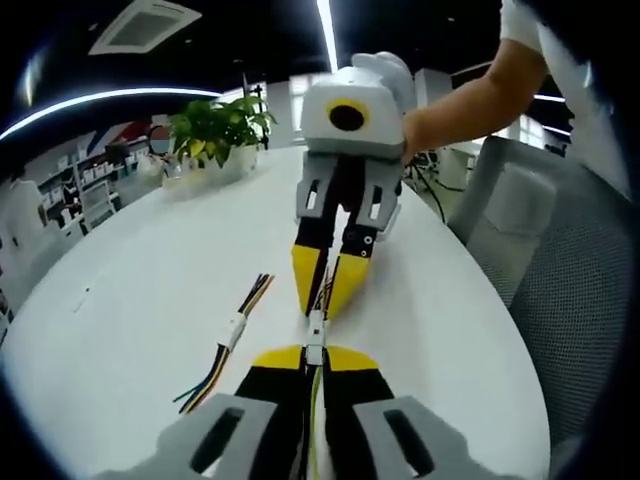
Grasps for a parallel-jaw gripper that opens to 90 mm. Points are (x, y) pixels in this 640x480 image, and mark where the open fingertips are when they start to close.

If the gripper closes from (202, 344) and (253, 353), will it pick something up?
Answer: Yes

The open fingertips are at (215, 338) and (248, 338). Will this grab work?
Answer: Yes

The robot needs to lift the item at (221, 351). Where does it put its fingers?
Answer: [[226, 317], [257, 323]]

